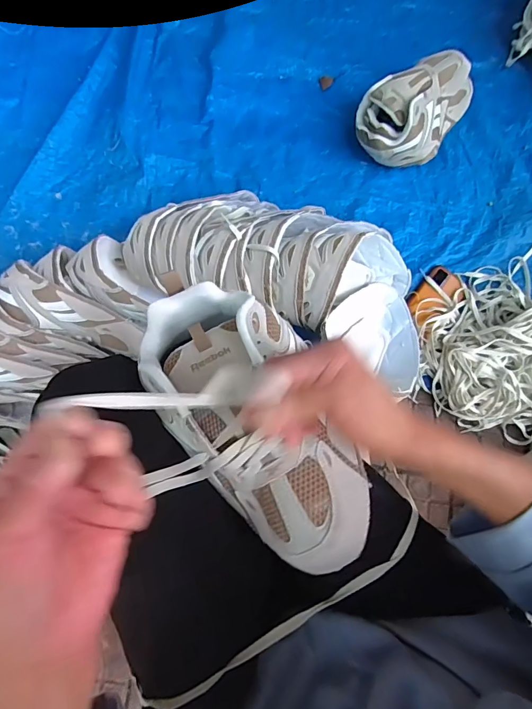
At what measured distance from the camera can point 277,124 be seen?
0.82 m

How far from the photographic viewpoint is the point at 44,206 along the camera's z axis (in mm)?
755

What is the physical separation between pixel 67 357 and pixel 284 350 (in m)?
0.43

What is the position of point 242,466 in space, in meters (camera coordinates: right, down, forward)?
(-0.018, 0.086, 0.312)

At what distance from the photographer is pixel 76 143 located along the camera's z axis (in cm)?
78.9

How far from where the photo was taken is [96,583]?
196 millimetres

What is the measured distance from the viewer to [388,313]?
0.73 meters

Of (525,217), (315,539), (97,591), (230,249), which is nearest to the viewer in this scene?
(97,591)

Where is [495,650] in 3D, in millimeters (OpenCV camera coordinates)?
(171, 221, 302)

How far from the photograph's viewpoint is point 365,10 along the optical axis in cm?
86.8

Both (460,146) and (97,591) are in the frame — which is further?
(460,146)

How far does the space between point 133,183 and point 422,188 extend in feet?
1.85

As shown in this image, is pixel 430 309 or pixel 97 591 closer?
pixel 97 591

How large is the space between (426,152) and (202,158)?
425mm

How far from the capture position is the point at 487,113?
818 mm

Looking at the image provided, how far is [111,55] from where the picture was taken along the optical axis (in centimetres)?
81.7

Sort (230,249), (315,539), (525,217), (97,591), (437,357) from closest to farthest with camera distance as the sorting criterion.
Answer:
1. (97,591)
2. (315,539)
3. (230,249)
4. (437,357)
5. (525,217)

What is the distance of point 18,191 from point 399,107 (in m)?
0.70

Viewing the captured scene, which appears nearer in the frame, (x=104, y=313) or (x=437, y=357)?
(x=104, y=313)

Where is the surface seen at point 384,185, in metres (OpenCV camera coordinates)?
(0.234, -0.332, 0.799)

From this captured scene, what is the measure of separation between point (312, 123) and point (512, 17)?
0.47 m

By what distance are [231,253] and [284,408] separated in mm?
404

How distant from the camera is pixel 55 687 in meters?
0.18
